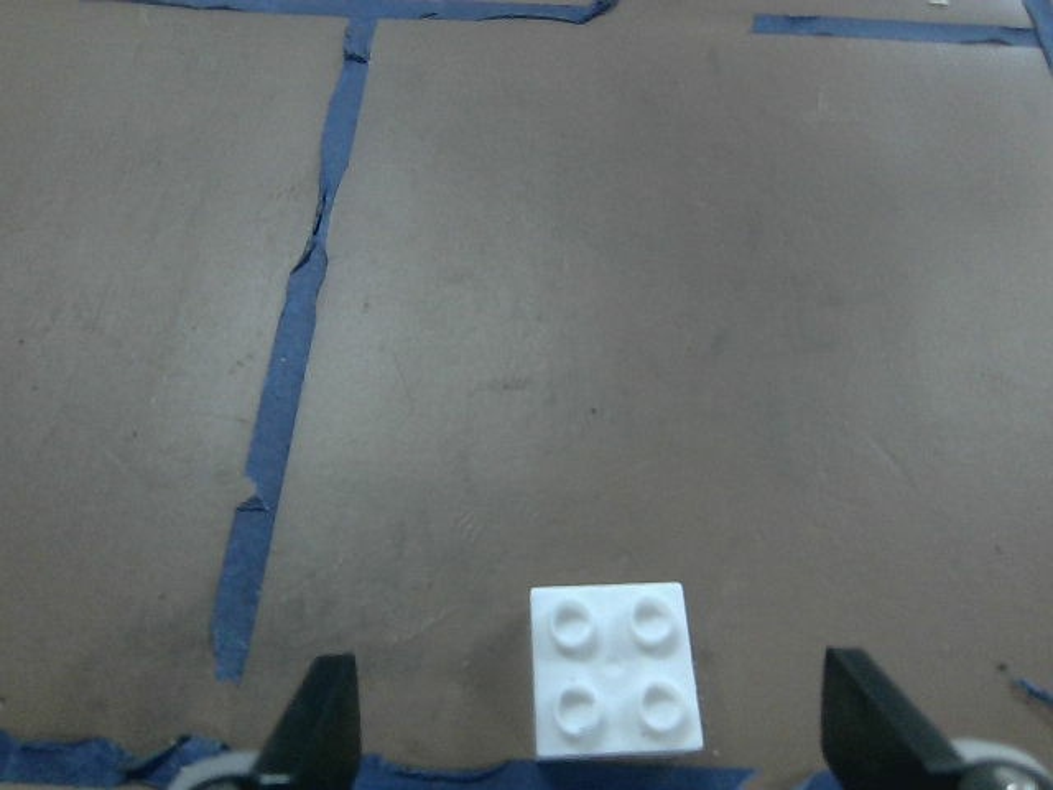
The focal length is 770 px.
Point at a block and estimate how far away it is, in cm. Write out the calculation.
Location: (616, 695)
Edges: (613, 584), (619, 754)
Size in pixels = √((619 - 613)² + (754 - 584)²) = 170 px
Physical size ≈ 3.2 cm
Depth = focal length × physical size / size in pixels = 770 × 3.2 / 170 = 14.5 cm
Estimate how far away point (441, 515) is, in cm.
18.5
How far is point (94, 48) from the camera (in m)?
0.26
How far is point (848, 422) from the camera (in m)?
0.20
